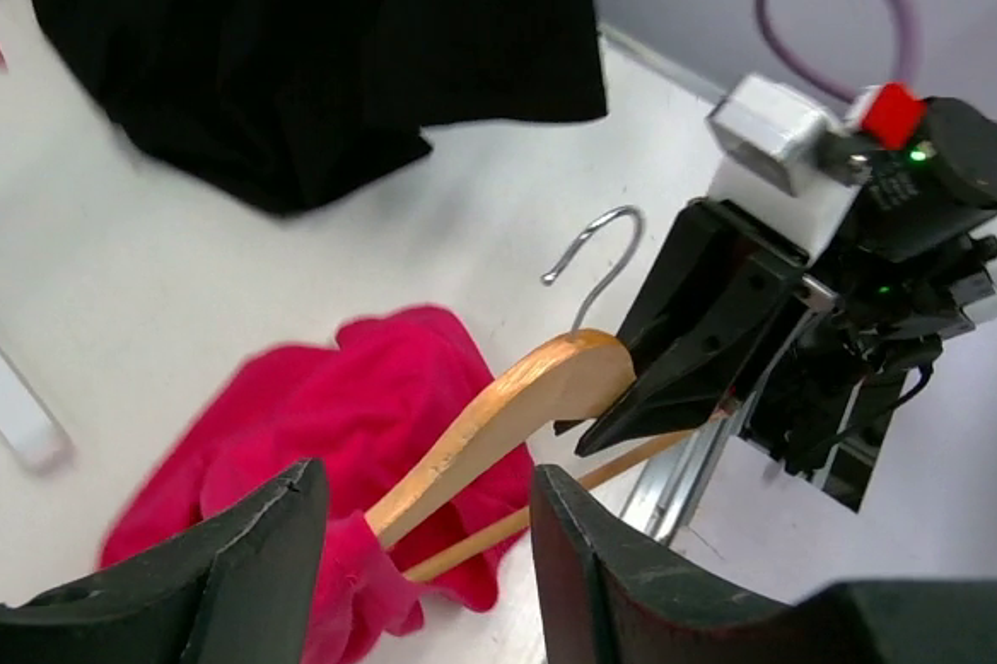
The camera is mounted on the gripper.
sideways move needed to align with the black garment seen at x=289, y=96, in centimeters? left by 11.7
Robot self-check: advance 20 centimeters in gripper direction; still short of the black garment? yes
